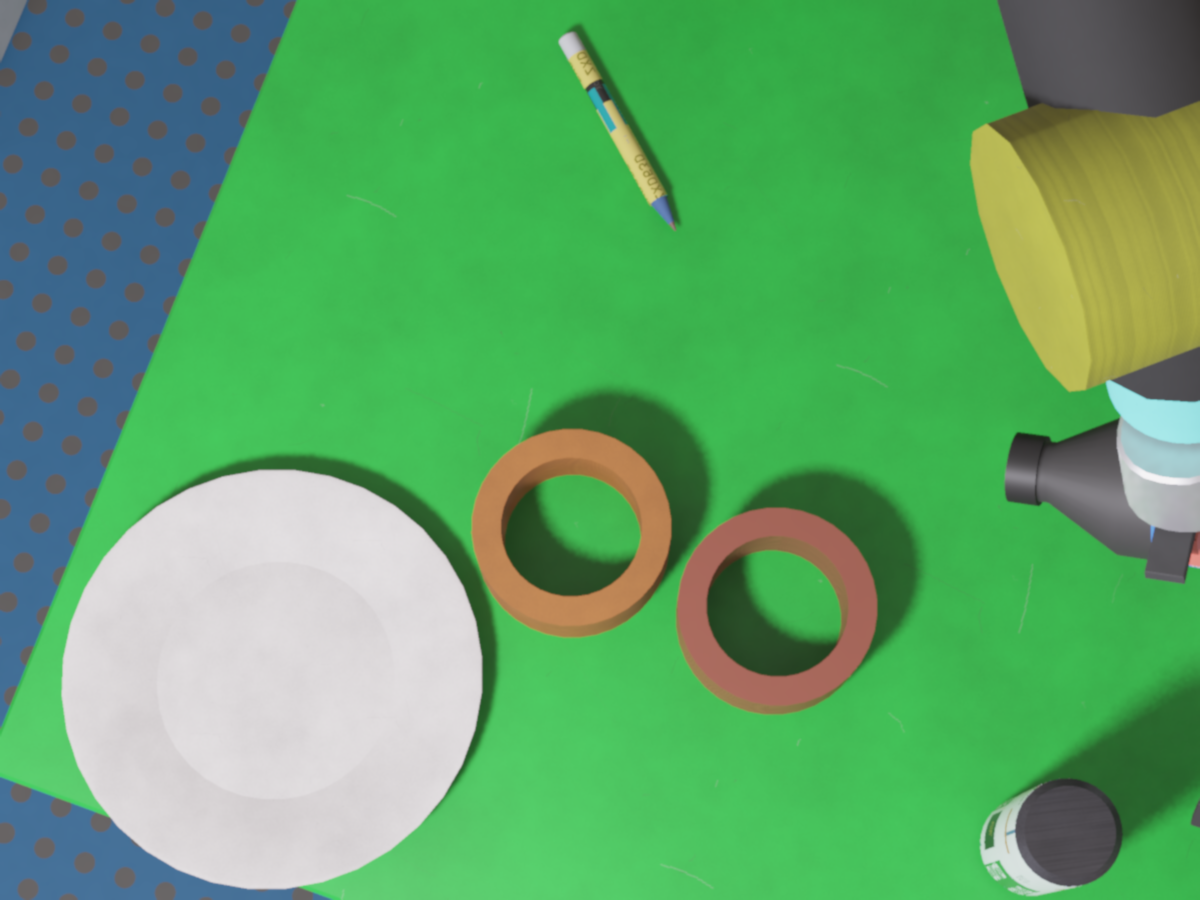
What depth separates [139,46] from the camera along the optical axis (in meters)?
2.429

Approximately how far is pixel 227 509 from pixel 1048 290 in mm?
659

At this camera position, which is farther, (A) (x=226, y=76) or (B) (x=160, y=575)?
(A) (x=226, y=76)

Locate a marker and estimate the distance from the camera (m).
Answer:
(616,125), 1.473 m

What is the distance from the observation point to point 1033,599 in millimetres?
1428

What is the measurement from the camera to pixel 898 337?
1.458 m

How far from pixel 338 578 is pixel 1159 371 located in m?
0.622

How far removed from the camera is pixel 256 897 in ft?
7.442

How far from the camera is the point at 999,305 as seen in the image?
4.795ft

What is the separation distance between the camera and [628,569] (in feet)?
4.541

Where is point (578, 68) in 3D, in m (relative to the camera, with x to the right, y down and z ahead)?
(-0.012, -0.219, 1.482)

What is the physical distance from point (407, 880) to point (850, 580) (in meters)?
0.289

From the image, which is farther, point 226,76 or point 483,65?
point 226,76

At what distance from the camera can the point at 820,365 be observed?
1455 millimetres

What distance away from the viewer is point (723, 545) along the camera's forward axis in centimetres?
138.6

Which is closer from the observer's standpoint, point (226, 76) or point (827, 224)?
point (827, 224)

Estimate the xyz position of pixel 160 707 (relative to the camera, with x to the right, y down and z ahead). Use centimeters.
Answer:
(-24.1, 14.1, 141.5)

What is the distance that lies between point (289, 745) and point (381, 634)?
78 millimetres
